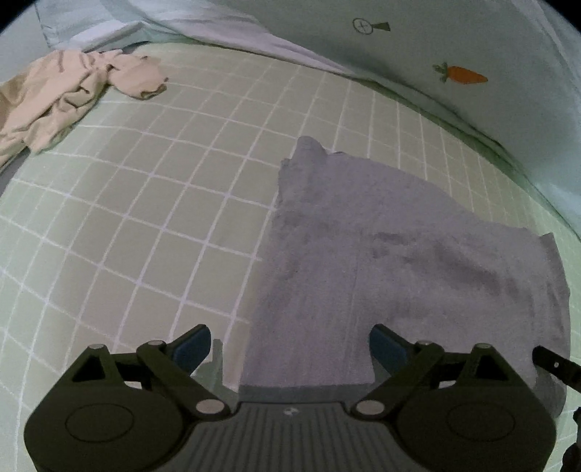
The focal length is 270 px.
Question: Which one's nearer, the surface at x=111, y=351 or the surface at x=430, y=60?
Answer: The surface at x=111, y=351

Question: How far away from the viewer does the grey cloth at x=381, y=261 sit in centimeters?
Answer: Approx. 21.0 cm

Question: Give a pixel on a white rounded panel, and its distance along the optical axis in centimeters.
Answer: White rounded panel not visible

